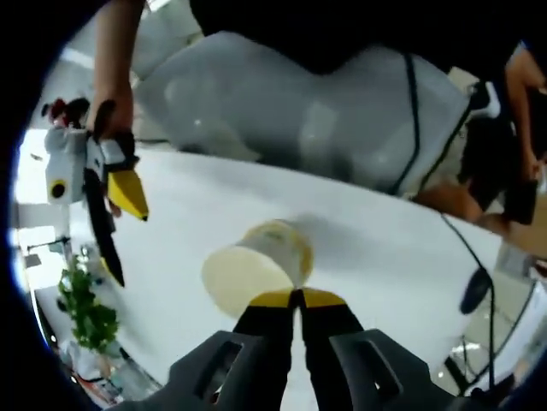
<question>what is the distance from camera to pixel (x=349, y=234) minus the distance to pixel (x=423, y=169)
[cm] Leave out the unit.</question>
<answer>6.9</answer>
<question>Any idea how far pixel (x=389, y=319) is from pixel (x=176, y=270) (cm)? Leave out the unit.</question>
<answer>41.4</answer>
<question>I want to know how far pixel (x=305, y=236) is from the camera. [cm] Leave out the unit.</question>
<answer>25.7</answer>
<question>Depth to pixel (x=176, y=270), please. [cm] Leave out the unit.</question>
<answer>30.4</answer>
<question>camera to pixel (x=296, y=138) distance pls
[cm] Leave out the unit.</question>
<answer>22.5</answer>
<question>In this picture, how far from the camera is pixel (x=415, y=253) (cm)? Leave out the unit.</question>
<answer>23.0</answer>
<question>I'd like the distance from the camera to pixel (x=389, y=319). [cm] Leave out the unit.</question>
<answer>23.9</answer>
